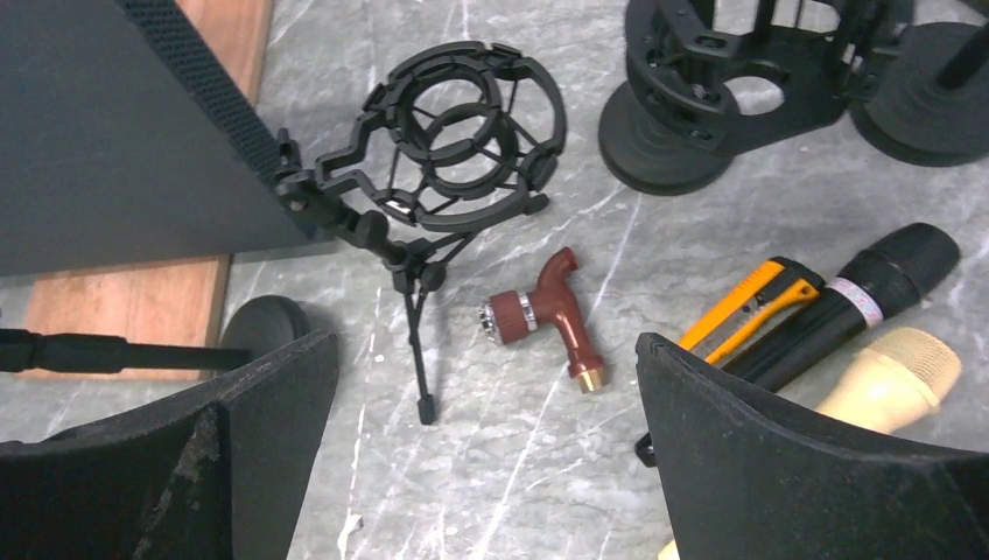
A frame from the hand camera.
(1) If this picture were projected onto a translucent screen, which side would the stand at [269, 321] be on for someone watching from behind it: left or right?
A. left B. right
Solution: B
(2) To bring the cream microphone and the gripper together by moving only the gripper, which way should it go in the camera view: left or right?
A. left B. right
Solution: B
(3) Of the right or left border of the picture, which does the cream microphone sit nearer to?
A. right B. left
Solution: A
